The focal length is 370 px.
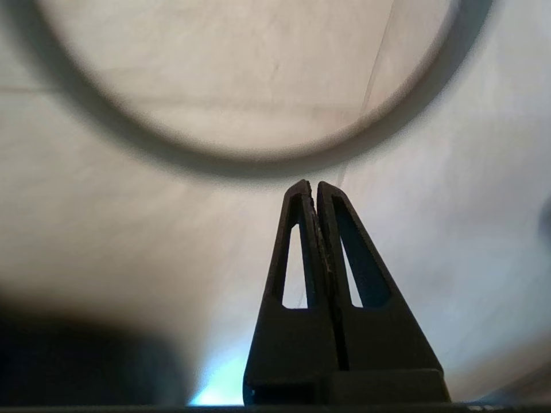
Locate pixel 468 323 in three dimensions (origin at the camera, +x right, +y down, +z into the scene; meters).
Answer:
(0.275, 0.167, 0.515)

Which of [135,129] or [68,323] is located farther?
[68,323]

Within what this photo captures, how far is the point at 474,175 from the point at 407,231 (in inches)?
3.21

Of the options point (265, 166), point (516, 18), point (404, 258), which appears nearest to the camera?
point (516, 18)

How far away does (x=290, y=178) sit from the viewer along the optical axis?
292 mm

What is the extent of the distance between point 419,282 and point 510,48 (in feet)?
0.901

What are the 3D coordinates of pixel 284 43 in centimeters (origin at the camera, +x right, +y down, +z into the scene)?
(0.5, -9.3, 21.1)

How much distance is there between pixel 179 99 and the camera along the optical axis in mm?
236

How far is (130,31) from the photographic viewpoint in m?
0.203

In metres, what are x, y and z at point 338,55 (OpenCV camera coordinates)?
(0.037, -0.089, 0.217)

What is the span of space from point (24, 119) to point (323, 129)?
19.6 centimetres

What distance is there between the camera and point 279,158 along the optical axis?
0.903 ft

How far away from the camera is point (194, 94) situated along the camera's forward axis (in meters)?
0.234

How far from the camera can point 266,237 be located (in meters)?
0.348

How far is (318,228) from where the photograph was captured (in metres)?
0.111

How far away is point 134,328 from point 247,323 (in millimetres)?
144

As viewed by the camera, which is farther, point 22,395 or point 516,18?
point 22,395

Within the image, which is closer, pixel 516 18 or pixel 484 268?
pixel 516 18

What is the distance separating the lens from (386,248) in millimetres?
367

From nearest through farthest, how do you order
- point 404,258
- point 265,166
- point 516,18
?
point 516,18
point 265,166
point 404,258

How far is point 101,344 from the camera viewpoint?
473mm

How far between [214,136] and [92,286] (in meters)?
0.242

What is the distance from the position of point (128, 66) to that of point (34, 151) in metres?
0.104
